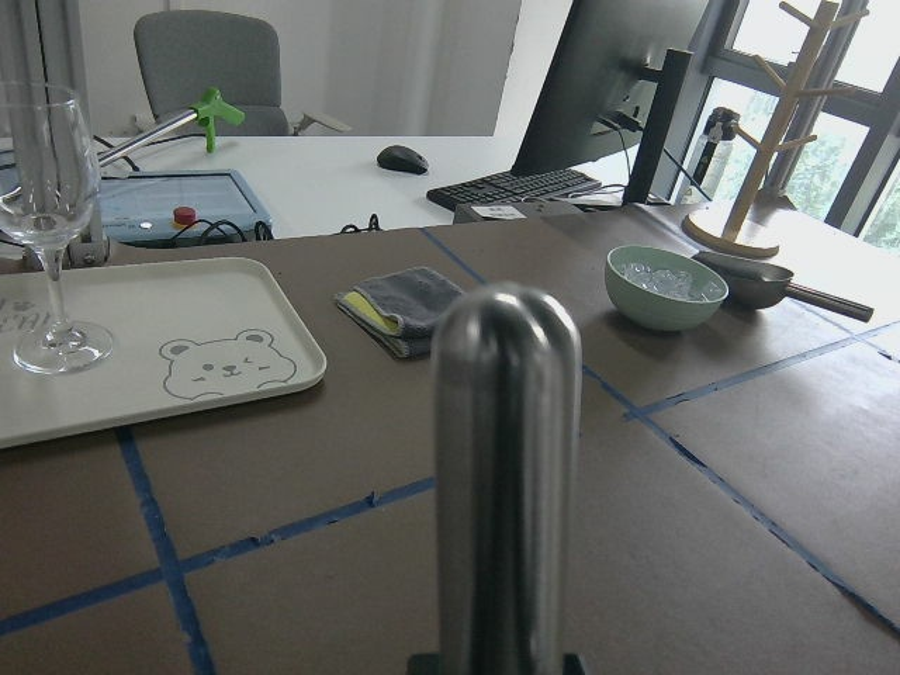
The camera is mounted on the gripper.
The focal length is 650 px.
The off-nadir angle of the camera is 59 degrees.
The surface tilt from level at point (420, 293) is 2 degrees.
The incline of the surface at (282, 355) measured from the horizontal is 1 degree.
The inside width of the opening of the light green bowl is 0.127 meters.
